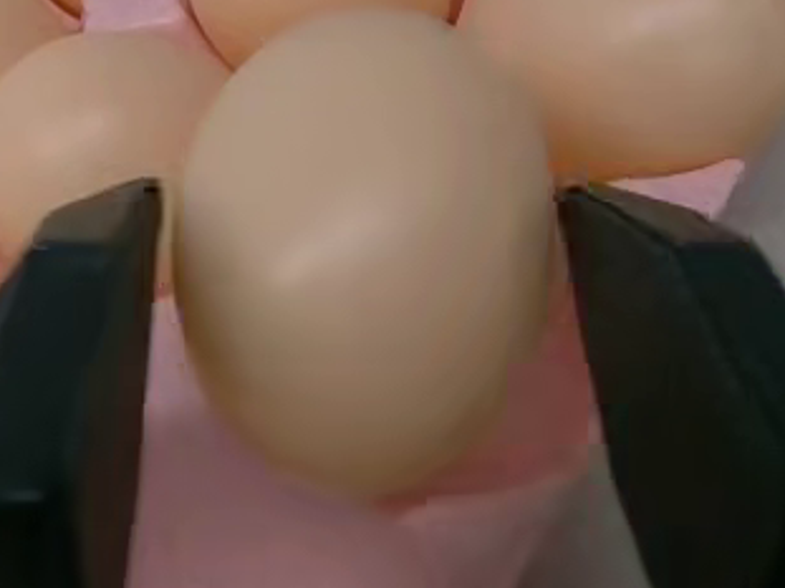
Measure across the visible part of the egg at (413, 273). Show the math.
Actual size ≈ 4.0 cm
Endpoints: (190, 153), (537, 340)
Size in the image = √((537 − 190)² + (340 − 153)²) = 394 px
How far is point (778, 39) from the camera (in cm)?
11.9
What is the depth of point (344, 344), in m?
0.088
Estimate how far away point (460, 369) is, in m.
0.090
